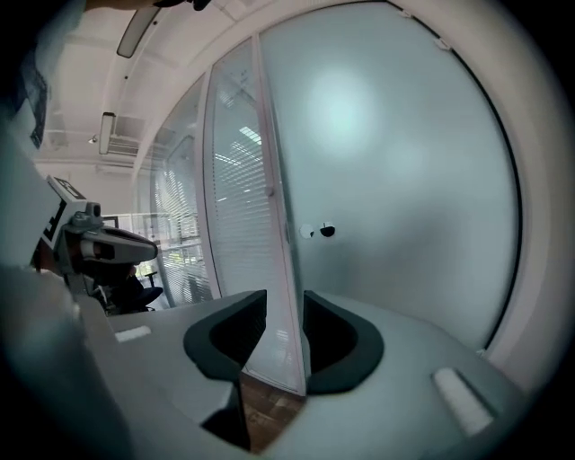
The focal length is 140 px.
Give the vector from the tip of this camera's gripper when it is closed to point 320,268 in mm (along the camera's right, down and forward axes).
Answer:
(112, 80, 298)

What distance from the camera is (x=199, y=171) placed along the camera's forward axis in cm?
59.3

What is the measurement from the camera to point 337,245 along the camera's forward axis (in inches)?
14.80

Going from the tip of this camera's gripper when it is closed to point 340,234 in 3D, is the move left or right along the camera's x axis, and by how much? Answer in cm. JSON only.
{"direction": "right", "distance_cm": 16.1}

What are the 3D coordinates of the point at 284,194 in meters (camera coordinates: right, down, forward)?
(-0.007, -0.101, 0.439)

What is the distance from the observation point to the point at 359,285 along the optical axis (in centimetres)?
35.3

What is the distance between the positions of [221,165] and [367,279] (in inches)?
27.20

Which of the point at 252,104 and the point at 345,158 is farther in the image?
the point at 252,104

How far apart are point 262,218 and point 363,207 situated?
316 millimetres

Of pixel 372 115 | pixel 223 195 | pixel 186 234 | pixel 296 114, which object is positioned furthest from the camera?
pixel 186 234

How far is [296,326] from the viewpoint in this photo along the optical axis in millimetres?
436

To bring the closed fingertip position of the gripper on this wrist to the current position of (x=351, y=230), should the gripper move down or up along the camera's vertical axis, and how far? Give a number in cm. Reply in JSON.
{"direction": "up", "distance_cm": 3.9}

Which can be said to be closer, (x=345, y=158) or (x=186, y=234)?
(x=345, y=158)

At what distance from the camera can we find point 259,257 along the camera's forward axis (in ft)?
1.60

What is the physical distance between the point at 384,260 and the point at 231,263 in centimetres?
56.7

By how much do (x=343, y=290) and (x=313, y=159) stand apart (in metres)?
0.41

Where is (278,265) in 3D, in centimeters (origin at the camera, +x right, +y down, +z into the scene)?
(-2.5, 13.5, 44.5)

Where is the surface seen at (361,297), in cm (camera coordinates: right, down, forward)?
(22.6, 21.9, 35.1)

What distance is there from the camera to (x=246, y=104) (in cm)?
44.7

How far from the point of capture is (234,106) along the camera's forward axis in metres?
0.48

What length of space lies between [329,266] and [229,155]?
0.56 metres

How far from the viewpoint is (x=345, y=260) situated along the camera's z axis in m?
0.37

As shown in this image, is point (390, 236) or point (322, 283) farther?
point (322, 283)

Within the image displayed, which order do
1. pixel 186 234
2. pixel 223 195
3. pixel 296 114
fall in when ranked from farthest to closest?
pixel 186 234 → pixel 223 195 → pixel 296 114

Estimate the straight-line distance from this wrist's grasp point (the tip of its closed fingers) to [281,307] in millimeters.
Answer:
442

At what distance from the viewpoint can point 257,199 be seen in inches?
18.34

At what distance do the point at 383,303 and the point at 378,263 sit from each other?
0.13 m
